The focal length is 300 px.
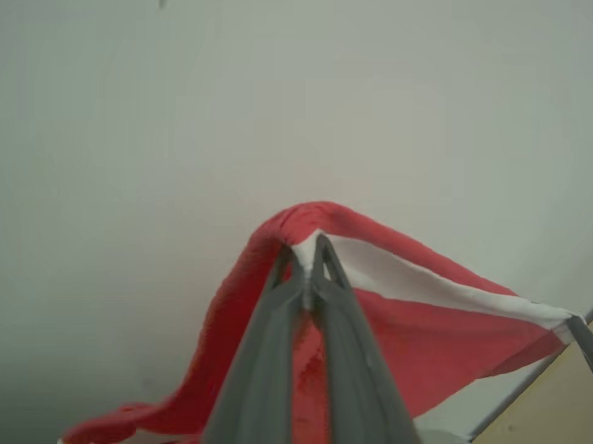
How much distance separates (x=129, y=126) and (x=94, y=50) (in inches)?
2.17

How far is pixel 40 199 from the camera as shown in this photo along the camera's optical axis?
0.224m

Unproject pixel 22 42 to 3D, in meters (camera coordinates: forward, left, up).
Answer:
(0.185, 0.178, 0.117)

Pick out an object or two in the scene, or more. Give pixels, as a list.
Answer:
- garment [430, 333]

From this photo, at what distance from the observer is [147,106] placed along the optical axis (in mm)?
237

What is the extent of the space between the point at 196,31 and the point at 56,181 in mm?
158

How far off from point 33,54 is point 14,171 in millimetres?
83

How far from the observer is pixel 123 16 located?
7.98 inches

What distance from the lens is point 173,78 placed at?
23.4 cm

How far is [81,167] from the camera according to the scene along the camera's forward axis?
0.752 feet

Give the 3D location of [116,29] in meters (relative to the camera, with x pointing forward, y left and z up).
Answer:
(0.204, 0.125, 0.134)

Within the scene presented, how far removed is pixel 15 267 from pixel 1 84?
14.4 cm

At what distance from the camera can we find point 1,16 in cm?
17.6

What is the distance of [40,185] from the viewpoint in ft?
0.722

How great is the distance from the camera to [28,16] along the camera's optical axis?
0.596ft
